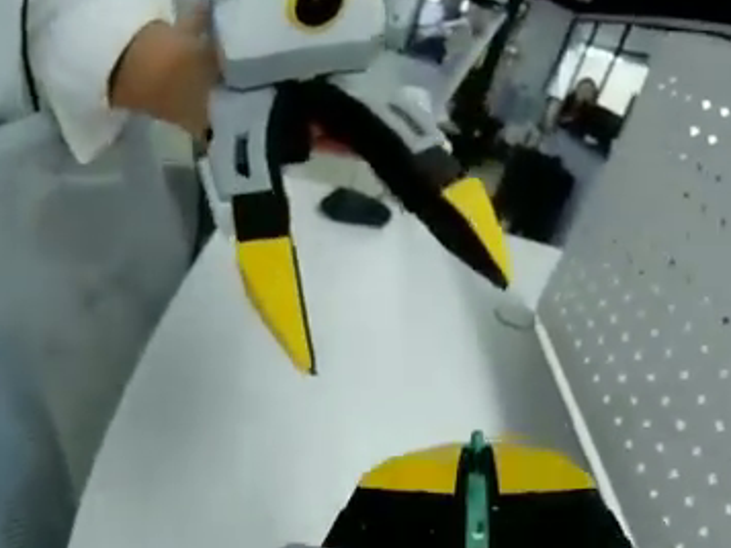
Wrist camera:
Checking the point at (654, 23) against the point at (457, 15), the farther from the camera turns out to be the point at (457, 15).
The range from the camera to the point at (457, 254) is 18.7 cm.
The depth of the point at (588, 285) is 39.3 cm.
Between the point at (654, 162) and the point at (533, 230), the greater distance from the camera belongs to the point at (533, 230).
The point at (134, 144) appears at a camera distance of 32.7 cm.
